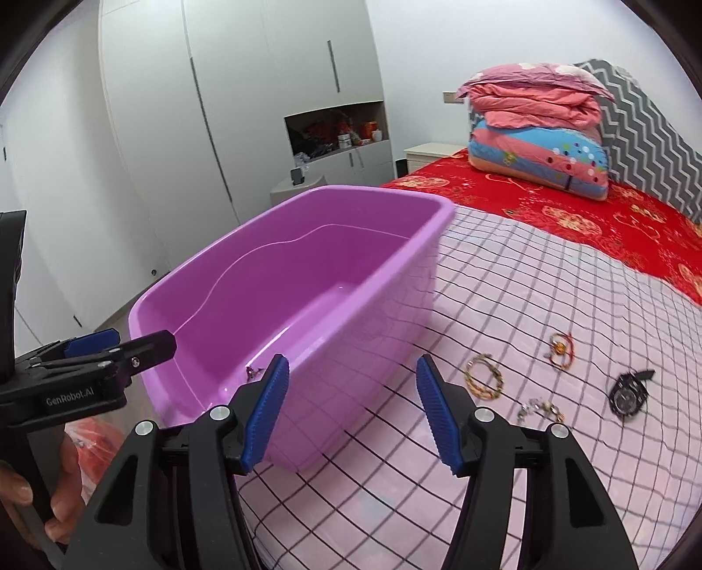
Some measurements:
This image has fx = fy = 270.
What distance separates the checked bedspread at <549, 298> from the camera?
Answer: Looks like 39.3 cm.
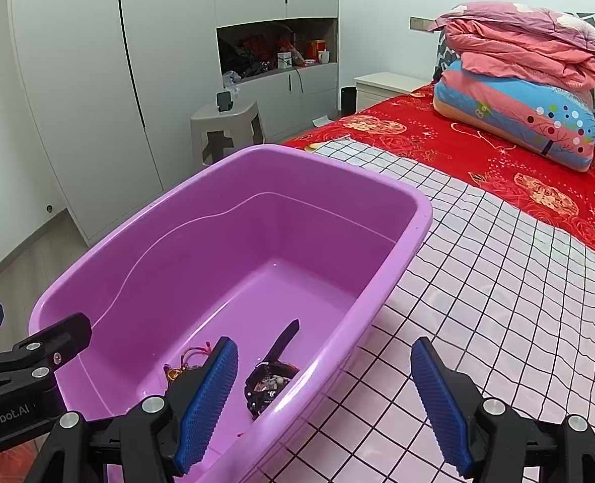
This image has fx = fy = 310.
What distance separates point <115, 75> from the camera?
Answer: Looks like 110.6 cm.
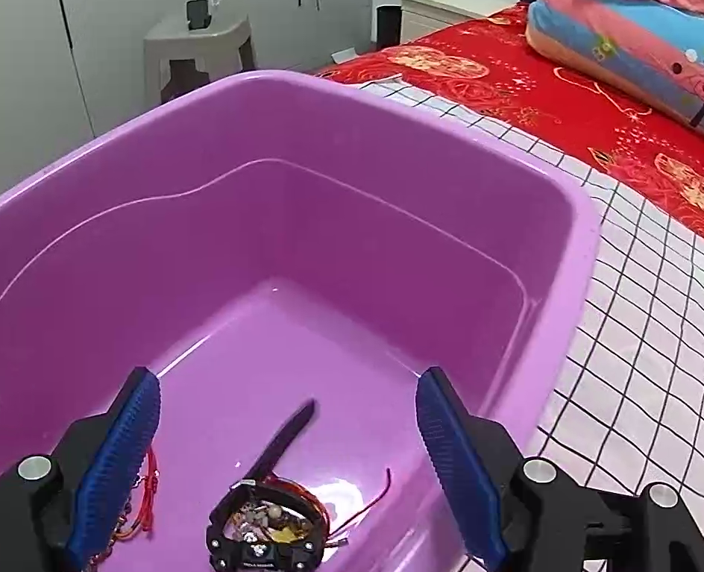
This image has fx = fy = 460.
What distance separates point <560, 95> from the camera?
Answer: Looks like 79.4 cm.
